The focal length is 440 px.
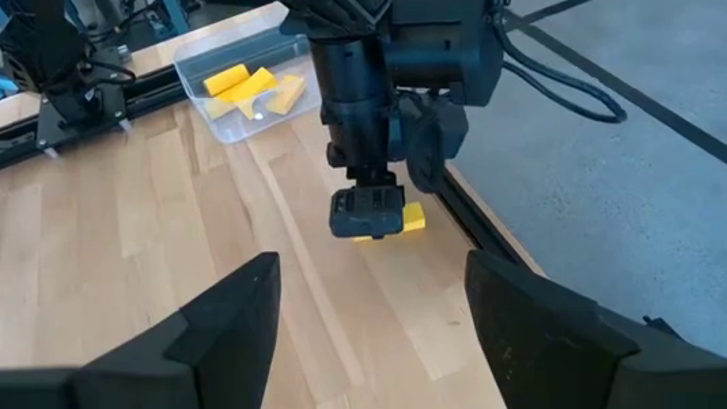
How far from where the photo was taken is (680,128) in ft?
5.103

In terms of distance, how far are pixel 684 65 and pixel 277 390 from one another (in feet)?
6.581

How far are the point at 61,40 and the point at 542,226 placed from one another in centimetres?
127.6

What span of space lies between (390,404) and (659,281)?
45.59 inches

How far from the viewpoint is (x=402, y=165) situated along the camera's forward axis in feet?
1.661

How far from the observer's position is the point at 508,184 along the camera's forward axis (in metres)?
1.490

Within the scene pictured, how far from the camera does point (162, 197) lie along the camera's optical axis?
0.521 m

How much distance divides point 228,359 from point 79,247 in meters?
0.516

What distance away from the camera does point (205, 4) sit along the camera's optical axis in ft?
7.557

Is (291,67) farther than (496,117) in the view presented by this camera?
No

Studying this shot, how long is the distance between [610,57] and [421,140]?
183.5 centimetres

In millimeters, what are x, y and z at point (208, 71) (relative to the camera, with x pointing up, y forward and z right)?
(187, 608, -218)

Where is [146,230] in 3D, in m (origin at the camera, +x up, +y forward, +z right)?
(-0.030, 0.492, -0.249)

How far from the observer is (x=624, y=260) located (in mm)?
1274

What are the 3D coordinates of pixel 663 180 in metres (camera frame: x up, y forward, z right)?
(0.076, 1.429, 0.928)

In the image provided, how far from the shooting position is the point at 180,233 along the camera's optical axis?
485mm

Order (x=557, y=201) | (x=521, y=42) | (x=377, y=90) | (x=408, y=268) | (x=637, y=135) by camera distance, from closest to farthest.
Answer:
(x=377, y=90)
(x=408, y=268)
(x=557, y=201)
(x=637, y=135)
(x=521, y=42)

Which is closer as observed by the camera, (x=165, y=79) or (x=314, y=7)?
(x=314, y=7)

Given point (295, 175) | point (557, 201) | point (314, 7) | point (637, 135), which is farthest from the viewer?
point (637, 135)

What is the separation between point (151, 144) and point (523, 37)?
1851 millimetres

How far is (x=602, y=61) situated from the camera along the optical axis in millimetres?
1828

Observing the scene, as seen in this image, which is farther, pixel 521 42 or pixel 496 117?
pixel 521 42

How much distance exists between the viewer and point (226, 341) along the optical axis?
6.9 centimetres
